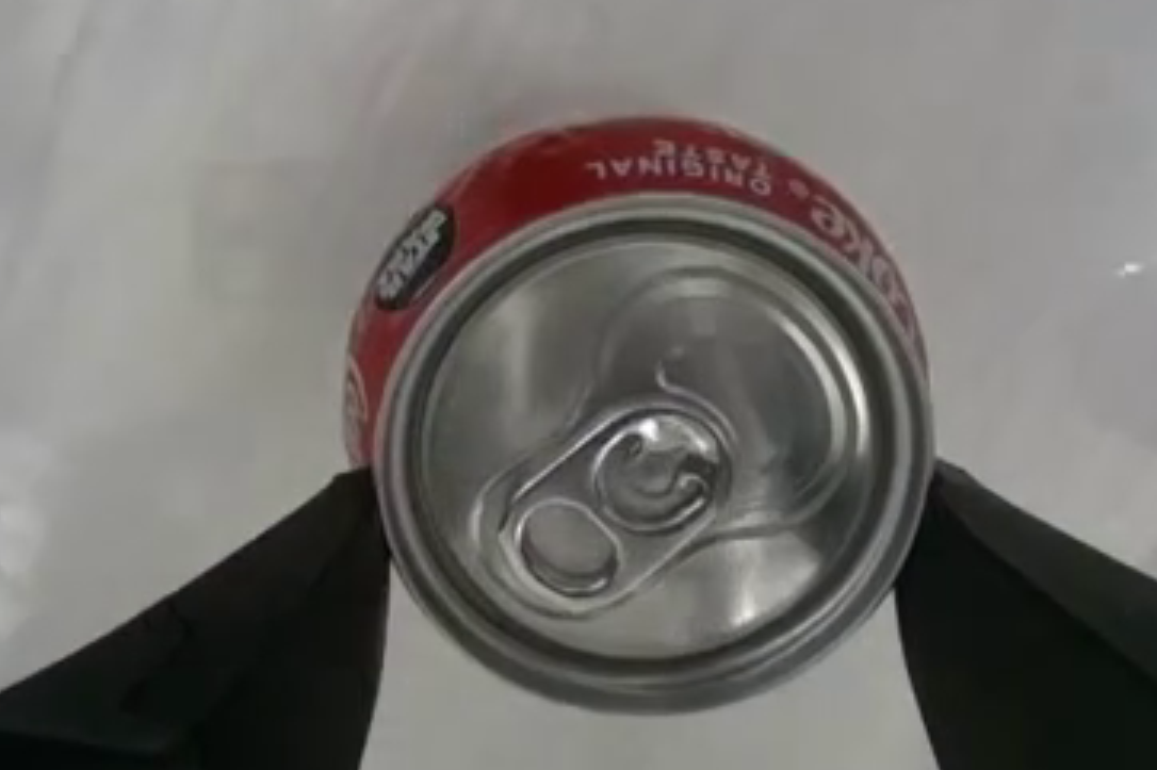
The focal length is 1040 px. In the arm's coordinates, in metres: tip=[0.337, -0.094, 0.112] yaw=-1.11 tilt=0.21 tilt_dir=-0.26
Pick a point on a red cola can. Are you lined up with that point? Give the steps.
Red cola can: pixel (647, 400)
Spot straight below the gripper: (616, 515)
Offset right in the picture ≈ 0.000 m
Offset up in the picture ≈ 0.016 m
Picture right, in the arm's axes = (cos(yaw), sin(yaw)) = (cos(-1.11), sin(-1.11)) = (0.445, -0.896)
Picture up, in the arm's axes = (-sin(yaw), cos(yaw)) = (0.896, 0.445)
Move = offset right × picture right + offset up × picture up = 0.000 × (0.445, -0.896) + 0.016 × (0.896, 0.445) = (0.014, 0.007) m
New position = tip + move = (0.337, -0.094) + (0.014, 0.007) = (0.351, -0.087) m
Length of the move = √(0.014² + 0.007²) = 0.016 m
Lined up (within 0.02 m)? 0.016 < 0.02, so yes
